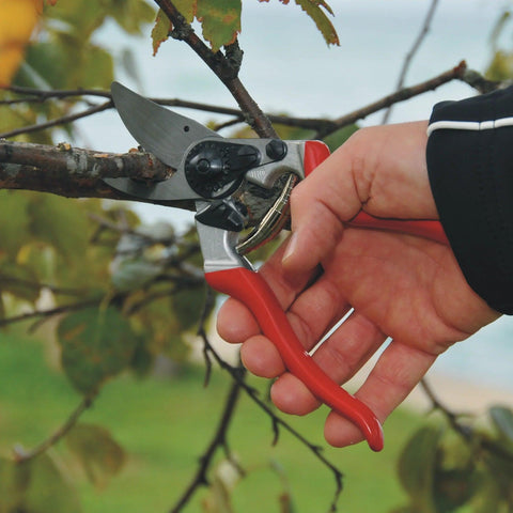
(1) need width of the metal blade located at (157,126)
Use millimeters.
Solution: 22 mm
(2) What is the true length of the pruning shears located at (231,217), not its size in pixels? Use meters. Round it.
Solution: 0.22 m
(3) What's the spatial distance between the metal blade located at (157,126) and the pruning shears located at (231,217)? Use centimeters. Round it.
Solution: 6 cm
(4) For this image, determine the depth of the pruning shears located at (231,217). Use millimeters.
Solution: 607 mm
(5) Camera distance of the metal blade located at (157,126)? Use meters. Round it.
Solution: 0.61 m
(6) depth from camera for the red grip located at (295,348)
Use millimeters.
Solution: 598 mm
